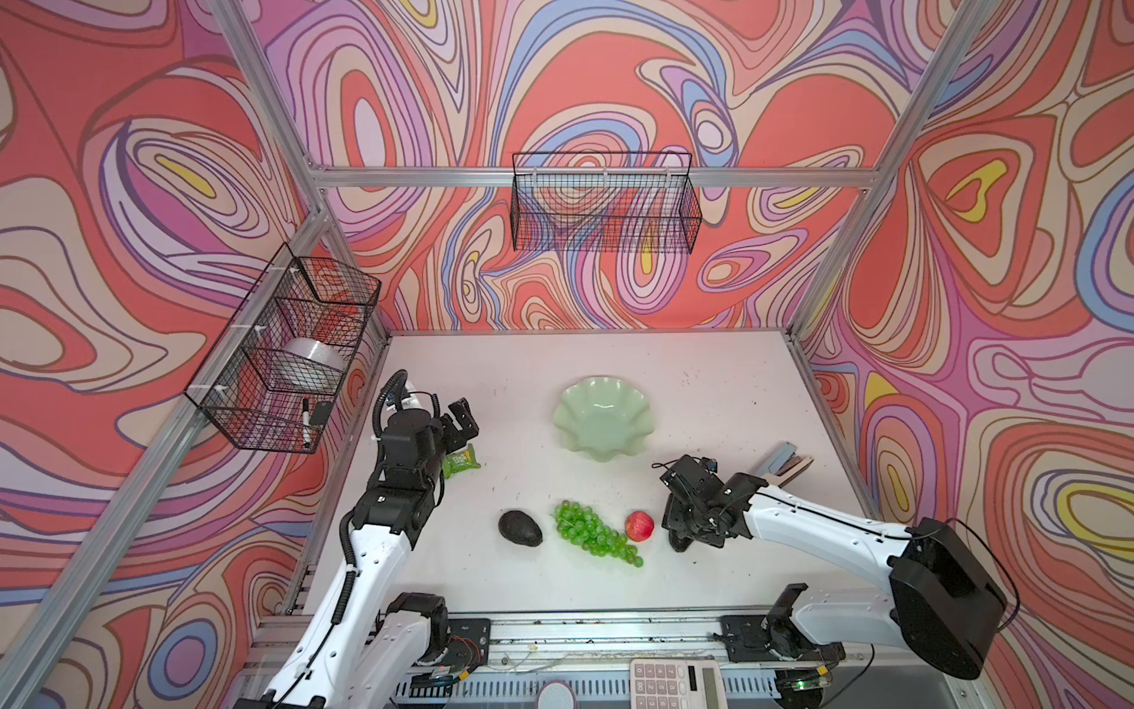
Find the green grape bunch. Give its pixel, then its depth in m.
(578, 523), 0.828 m
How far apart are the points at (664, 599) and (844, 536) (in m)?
0.419
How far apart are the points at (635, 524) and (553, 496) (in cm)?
18.8
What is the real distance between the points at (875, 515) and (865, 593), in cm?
49.5
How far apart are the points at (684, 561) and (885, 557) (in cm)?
43.5
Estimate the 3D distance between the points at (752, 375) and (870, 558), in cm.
73.0
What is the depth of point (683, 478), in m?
0.687
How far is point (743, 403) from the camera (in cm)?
108.3
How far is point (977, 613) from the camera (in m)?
0.435
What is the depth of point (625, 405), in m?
1.038
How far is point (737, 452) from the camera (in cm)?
99.9
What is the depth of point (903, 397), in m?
0.871
